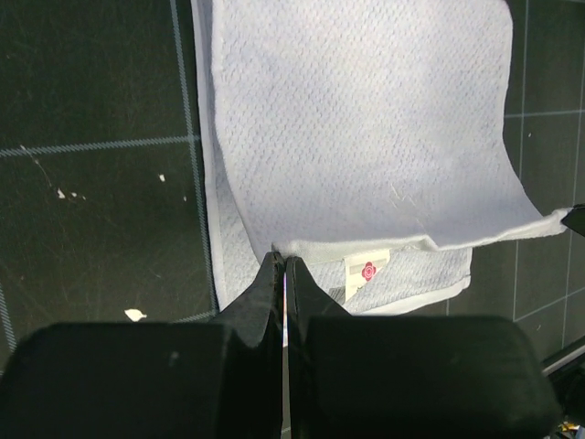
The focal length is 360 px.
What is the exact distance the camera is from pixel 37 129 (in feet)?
0.571

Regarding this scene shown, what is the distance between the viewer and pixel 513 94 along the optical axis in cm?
33.4

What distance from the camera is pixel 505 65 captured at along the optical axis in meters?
0.307

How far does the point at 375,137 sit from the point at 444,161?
0.071 m

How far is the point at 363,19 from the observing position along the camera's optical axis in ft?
0.781

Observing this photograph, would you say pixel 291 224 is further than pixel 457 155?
No

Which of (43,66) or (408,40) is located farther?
(408,40)

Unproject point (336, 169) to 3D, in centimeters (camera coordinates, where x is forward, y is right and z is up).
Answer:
(24.4, 3.0, 3.5)

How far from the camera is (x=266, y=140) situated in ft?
0.724

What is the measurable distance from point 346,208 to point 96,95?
0.515ft

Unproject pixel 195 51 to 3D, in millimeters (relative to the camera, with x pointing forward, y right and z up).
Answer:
(202, -56, 96)

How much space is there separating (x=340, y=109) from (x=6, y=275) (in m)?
0.212

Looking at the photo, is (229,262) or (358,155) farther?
(358,155)

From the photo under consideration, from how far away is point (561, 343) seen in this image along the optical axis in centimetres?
44.6

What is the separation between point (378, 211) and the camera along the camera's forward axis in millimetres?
244

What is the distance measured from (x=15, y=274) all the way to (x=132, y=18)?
5.66 inches

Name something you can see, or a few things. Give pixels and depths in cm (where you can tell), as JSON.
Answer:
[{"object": "small tag", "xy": [362, 274]}, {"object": "white towel", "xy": [366, 119], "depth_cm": 25.3}]

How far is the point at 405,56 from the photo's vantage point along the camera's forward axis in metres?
0.260
